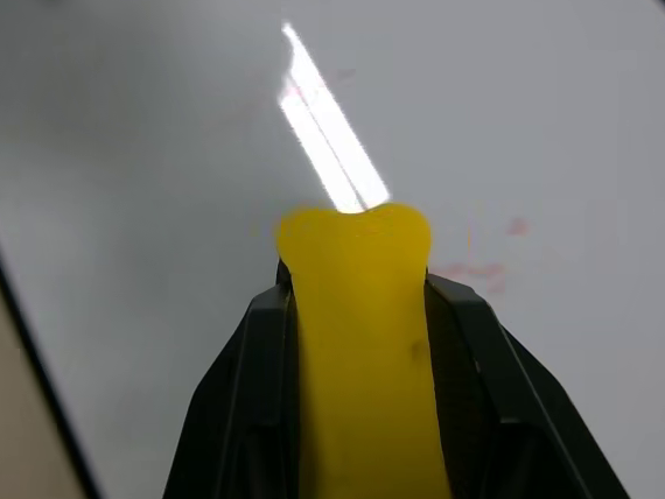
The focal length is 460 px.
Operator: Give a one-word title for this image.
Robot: Yellow
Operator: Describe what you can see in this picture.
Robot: A yellow object sits between two black gripper fingers in front of a glossy pale grey surface with a bright streak of reflected light and some faint reddish marks.
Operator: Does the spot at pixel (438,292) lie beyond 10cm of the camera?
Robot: No.
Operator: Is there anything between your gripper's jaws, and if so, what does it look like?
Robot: Yes, there is a smooth yellow object with a rounded, slightly notched end between the black jaws.
